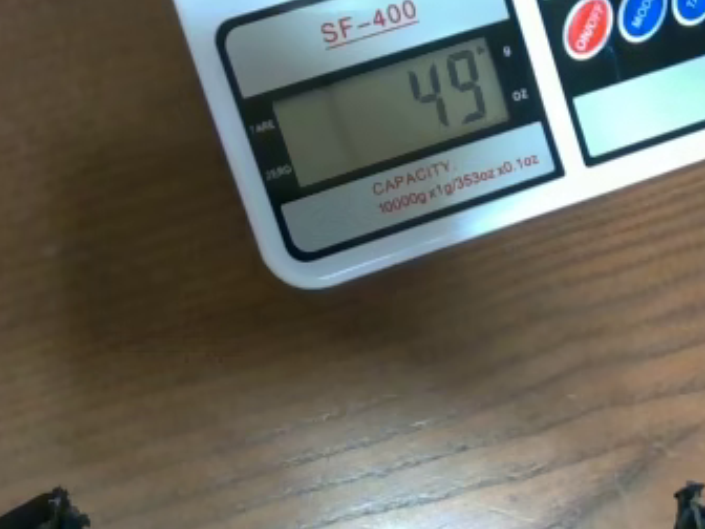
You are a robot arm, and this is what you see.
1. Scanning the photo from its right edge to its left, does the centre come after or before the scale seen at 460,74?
after
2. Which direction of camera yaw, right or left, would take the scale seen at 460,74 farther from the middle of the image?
left
